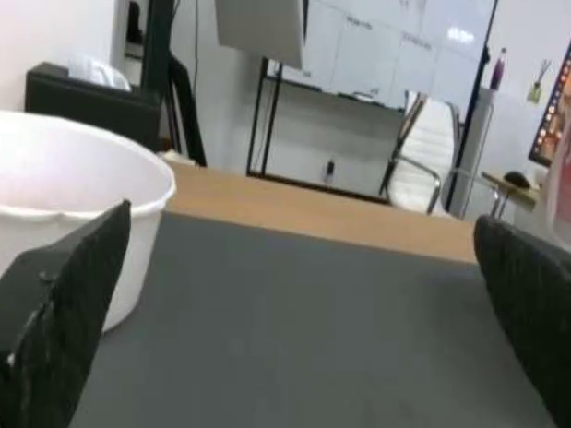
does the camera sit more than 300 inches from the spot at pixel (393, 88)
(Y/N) N
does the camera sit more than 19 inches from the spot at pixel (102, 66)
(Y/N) Y
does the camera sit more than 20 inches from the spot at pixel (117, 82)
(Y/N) Y
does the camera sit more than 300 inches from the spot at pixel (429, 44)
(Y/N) N
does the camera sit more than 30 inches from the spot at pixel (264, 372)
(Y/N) N
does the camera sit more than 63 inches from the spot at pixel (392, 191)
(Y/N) Y
